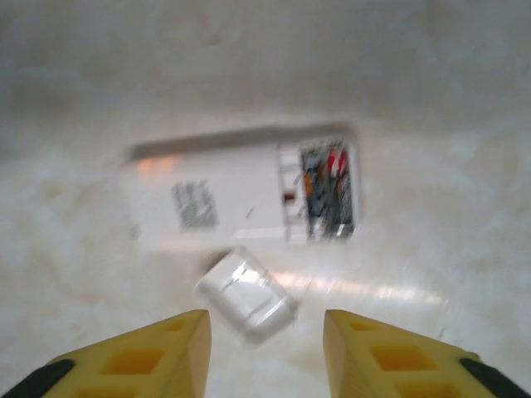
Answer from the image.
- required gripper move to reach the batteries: Right: 28 millimetres, up: 11 millimetres, forward: 75 millimetres.
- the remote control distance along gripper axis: 81 millimetres.
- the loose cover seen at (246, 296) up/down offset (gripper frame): Down: 65 millimetres.
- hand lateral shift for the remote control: Left: 21 millimetres.
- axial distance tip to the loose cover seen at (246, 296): 85 millimetres.
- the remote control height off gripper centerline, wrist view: Up: 4 millimetres.
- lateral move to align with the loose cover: Left: 12 millimetres.
